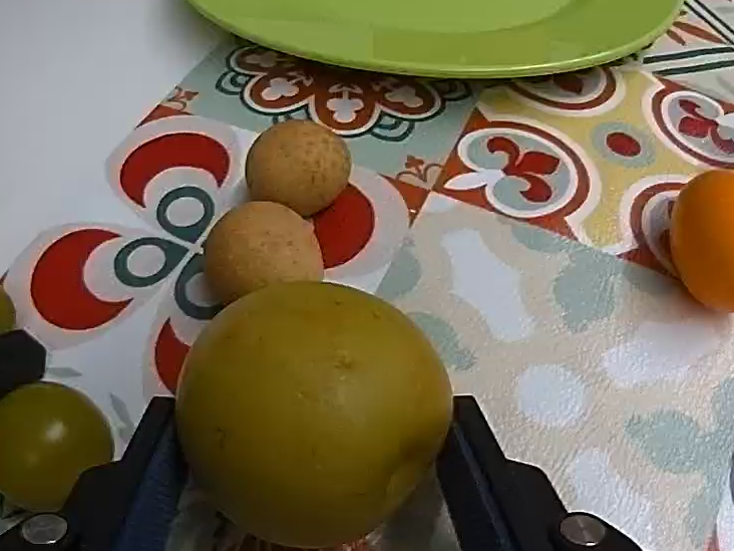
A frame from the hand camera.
Would moving the gripper leftward in the image take it from the green round fruit seen at x=43, y=434 toward the large yellow-green fruit seen at x=311, y=397? no
If a cover slid in from the right edge of the image, would the large yellow-green fruit seen at x=311, y=397 be hidden after or before the green round fruit seen at x=43, y=434? before
